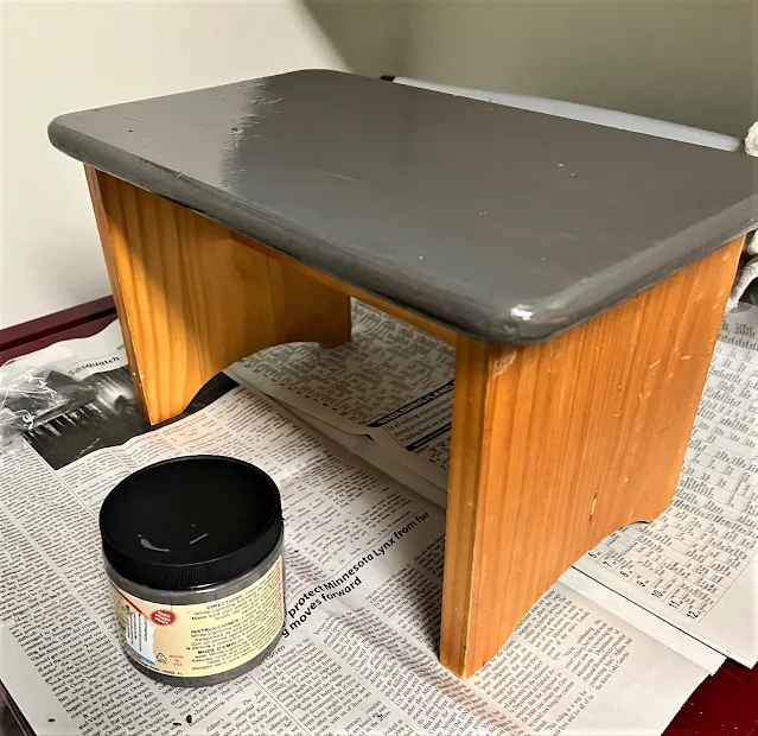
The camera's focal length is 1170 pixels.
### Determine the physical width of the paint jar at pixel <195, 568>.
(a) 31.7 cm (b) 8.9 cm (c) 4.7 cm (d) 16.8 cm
(b) 8.9 cm

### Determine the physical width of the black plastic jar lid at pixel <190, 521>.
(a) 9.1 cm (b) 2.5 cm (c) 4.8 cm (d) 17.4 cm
(a) 9.1 cm

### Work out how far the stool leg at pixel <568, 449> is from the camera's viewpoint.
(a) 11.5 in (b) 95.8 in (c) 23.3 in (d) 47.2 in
(c) 23.3 in

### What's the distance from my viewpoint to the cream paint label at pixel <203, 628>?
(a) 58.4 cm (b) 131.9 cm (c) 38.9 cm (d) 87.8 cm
(a) 58.4 cm

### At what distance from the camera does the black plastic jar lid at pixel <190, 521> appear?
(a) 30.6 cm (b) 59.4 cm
(b) 59.4 cm

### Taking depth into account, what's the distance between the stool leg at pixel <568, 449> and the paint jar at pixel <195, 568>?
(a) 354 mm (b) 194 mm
(b) 194 mm

